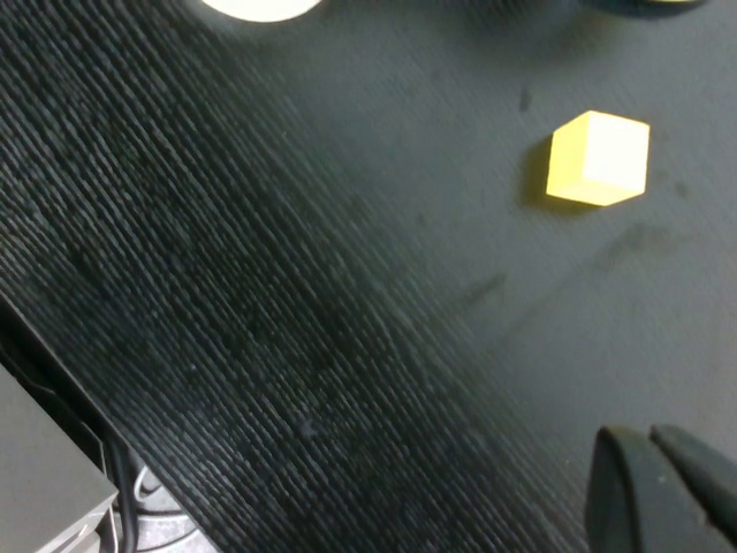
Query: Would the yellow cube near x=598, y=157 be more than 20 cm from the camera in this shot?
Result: Yes.
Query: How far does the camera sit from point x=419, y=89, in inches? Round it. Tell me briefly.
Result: Along the camera's viewing axis, point x=419, y=89 is 14 in out.
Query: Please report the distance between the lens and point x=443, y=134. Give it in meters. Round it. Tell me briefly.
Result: Point x=443, y=134 lies at roughly 0.35 m from the camera.
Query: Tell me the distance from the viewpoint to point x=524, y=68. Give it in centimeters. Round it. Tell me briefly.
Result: The camera sees point x=524, y=68 at a depth of 37 cm.
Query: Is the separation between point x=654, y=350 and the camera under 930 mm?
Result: Yes.
